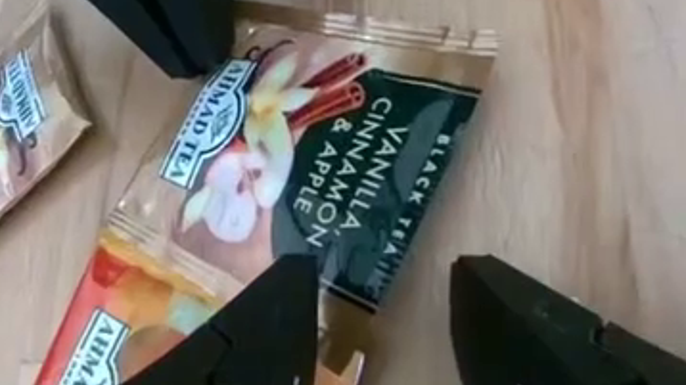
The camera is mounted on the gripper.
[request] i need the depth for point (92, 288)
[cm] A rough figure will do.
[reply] 15 cm
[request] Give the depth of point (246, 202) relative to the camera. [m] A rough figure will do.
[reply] 0.14 m
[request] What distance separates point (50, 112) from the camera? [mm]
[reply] 170 mm
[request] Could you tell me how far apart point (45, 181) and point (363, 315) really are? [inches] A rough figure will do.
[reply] 4 in
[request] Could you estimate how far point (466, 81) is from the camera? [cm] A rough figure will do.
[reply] 12 cm
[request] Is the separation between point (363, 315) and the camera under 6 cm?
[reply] nope
